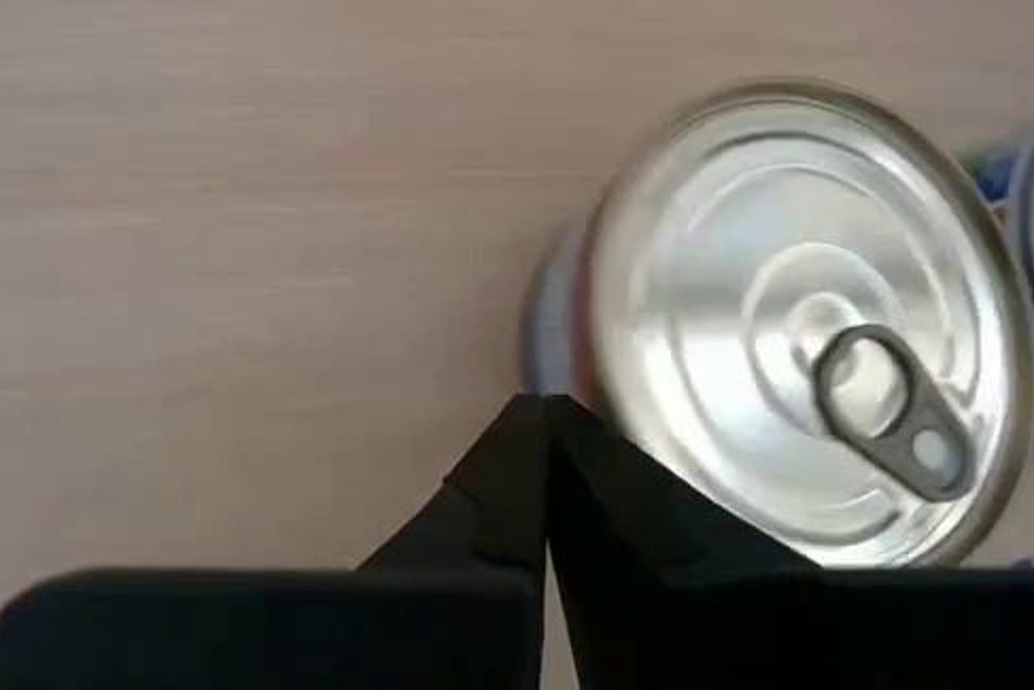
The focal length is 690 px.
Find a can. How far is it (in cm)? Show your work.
Position in the image: (790, 330)
Opposite edges: (609, 186), (1030, 449)
Size in the image = sqrt((1030 - 609)^2 + (449 - 186)^2) = 496 px
Actual size ≈ 8.5 cm
Depth = focal length * actual size / size in the image = 690 * 8.5 / 496 = 11.8 cm
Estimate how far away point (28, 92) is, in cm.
12.4
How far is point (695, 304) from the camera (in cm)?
10.6
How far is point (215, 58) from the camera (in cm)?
13.4
